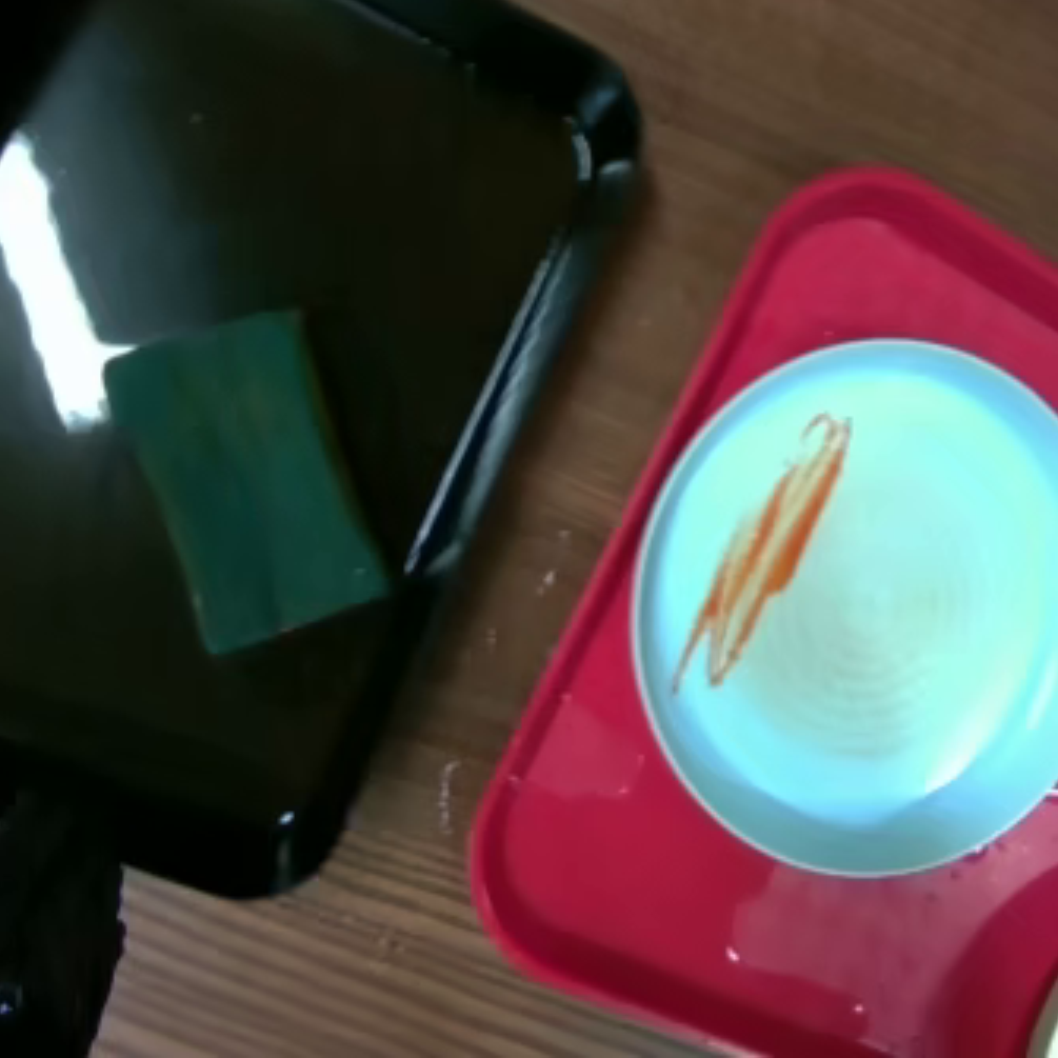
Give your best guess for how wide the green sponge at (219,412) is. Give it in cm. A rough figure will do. I'd say 5 cm.
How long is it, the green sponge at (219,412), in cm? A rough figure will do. It's 9 cm long.
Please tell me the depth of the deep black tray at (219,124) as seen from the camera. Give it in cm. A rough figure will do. The camera is 32 cm from the deep black tray at (219,124).
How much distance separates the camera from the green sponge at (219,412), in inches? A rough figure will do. That's 11 in.
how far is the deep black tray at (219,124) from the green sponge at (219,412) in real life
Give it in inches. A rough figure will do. ~4 in
